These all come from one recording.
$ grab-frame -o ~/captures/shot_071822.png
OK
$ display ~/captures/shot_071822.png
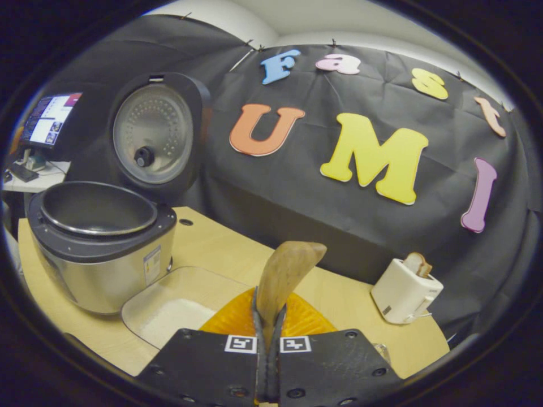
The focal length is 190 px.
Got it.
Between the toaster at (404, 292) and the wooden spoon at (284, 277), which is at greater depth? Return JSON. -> {"estimate": "toaster"}
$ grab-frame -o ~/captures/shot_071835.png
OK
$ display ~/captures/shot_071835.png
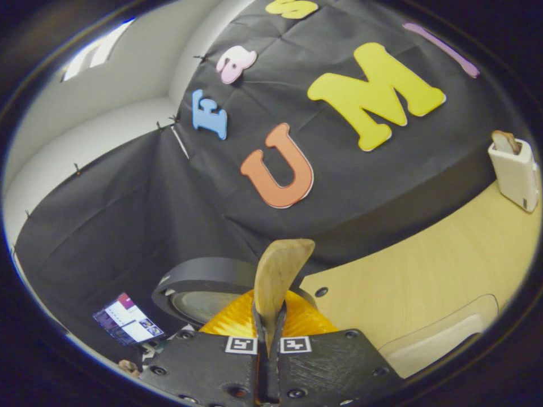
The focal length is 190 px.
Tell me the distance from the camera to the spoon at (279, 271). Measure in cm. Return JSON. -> {"estimate_cm": 9.8}
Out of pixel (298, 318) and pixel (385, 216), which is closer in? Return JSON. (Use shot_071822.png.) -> {"estimate": "pixel (298, 318)"}
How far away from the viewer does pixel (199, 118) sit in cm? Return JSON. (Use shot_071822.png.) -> {"estimate_cm": 22.7}
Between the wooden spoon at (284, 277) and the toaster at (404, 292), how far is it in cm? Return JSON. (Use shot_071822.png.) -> {"estimate_cm": 44.5}
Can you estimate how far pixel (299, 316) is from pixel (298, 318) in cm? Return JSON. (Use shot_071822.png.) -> {"estimate_cm": 0.3}
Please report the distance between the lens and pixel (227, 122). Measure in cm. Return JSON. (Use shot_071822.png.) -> {"estimate_cm": 92.0}
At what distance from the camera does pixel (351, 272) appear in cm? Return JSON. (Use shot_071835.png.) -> {"estimate_cm": 57.8}
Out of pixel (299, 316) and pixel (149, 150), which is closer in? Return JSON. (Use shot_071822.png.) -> {"estimate": "pixel (299, 316)"}
